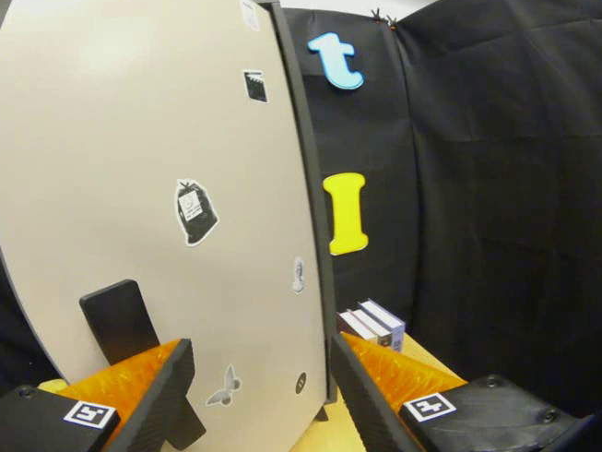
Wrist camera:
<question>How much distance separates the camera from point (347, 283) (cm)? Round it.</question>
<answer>About 110 cm.</answer>
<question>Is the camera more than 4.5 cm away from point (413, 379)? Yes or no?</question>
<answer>yes</answer>
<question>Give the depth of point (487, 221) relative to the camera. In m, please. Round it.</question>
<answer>The camera is 0.89 m from point (487, 221).</answer>
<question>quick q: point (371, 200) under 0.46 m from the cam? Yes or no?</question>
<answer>no</answer>
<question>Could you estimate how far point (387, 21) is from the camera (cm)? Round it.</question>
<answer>96 cm or so.</answer>
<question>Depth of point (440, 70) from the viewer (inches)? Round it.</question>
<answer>34 in, roughly.</answer>
